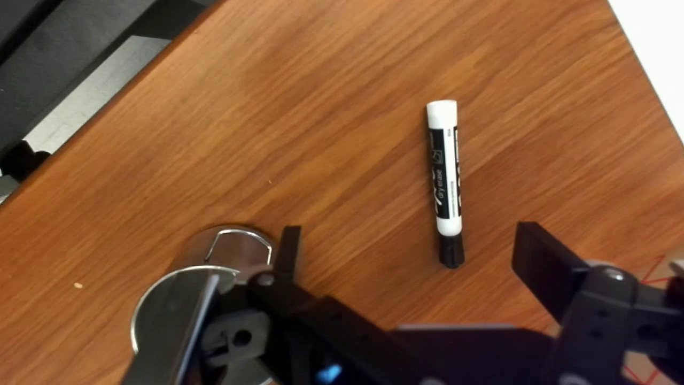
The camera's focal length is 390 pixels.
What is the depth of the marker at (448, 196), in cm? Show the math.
Physical size ≈ 12.1 cm
Edges: (441, 100), (454, 268)
Size in pixels = sqrt((454 - 441)^2 + (268 - 100)^2) = 169 px
Distance = focal length * physical size / size in pixels = 390 * 12.1 / 169 = 27.9 cm
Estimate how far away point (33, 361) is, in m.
0.319
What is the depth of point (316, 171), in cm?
27.7
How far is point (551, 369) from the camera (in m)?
0.072
